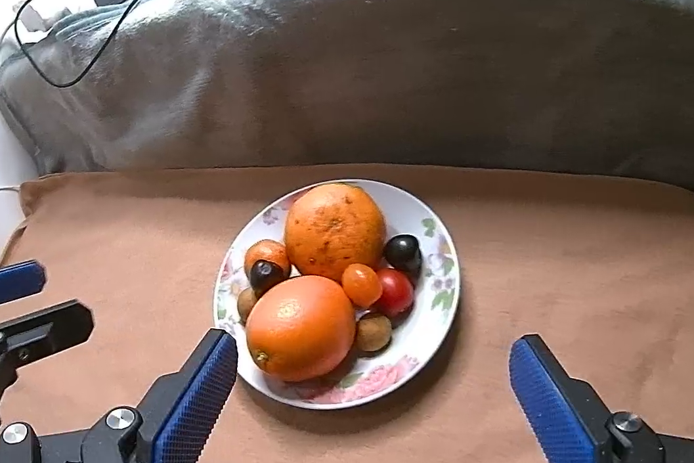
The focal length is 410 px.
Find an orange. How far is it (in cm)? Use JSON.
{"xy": [300, 326], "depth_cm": 22.3}
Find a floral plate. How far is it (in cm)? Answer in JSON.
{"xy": [362, 382], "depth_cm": 24.0}
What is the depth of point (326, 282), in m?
0.255
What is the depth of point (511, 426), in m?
0.224
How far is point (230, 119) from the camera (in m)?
0.312
